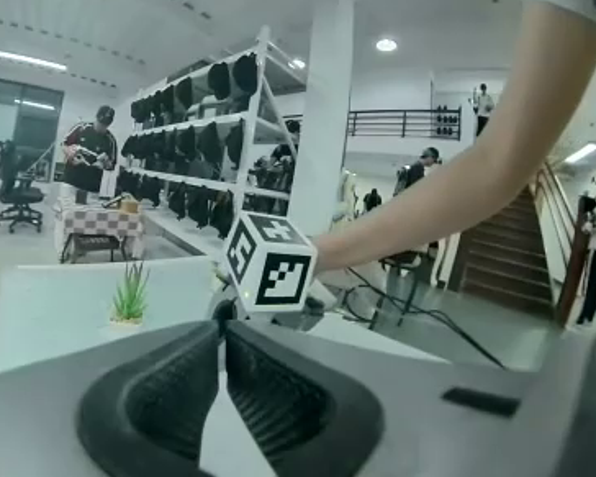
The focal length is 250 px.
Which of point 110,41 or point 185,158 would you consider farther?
point 110,41

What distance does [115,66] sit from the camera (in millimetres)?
2753

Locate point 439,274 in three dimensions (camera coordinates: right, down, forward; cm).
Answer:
(167.8, 44.9, 296.6)

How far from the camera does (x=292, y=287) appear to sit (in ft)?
0.808

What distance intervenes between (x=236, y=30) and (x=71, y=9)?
7.042 feet

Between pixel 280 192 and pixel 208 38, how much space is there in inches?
87.49

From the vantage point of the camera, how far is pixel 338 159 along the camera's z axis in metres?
1.664

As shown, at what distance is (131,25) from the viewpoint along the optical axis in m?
1.880

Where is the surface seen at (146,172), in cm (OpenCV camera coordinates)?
(-138.2, -59.1, 192.8)

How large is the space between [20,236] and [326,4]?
12.846 feet

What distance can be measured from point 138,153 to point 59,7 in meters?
2.278

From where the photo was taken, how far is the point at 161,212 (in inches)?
75.76

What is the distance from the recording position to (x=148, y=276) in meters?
0.547

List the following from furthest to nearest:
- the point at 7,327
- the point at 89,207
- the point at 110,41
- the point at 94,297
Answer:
the point at 110,41 → the point at 89,207 → the point at 94,297 → the point at 7,327

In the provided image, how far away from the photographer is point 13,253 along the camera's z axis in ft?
4.552

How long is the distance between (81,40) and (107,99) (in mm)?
1724

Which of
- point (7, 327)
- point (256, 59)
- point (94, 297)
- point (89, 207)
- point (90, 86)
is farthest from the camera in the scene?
point (90, 86)

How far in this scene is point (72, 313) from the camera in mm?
305

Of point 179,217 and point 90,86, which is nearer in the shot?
point 179,217

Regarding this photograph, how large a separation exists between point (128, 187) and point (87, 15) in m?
2.375

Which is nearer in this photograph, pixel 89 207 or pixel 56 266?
pixel 56 266

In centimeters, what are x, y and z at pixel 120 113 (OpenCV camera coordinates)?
(-355.5, -255.6, 374.8)

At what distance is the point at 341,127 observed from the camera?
1.611 m
